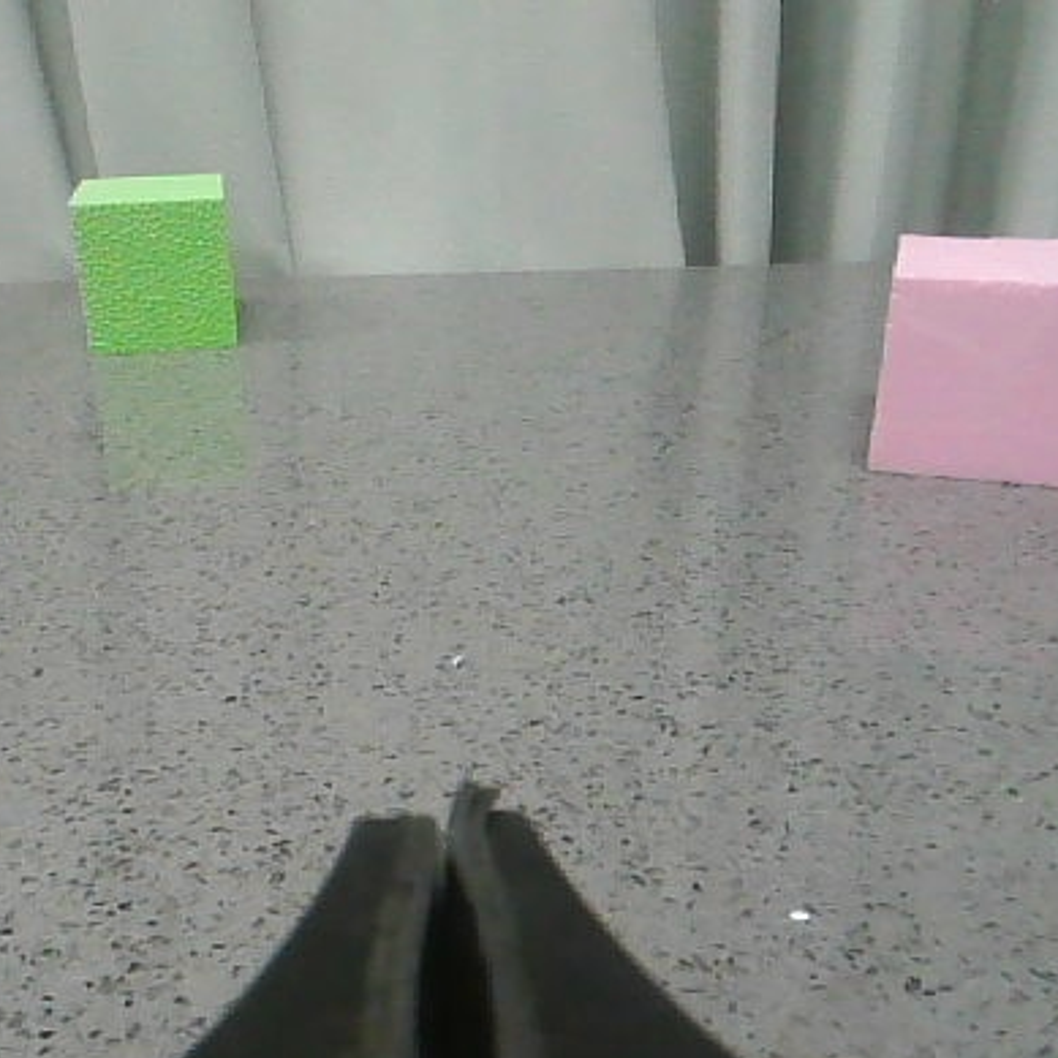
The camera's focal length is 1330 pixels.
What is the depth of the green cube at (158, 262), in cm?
52.7
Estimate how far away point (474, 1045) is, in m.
0.09
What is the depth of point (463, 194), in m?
0.66
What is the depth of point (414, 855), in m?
0.11
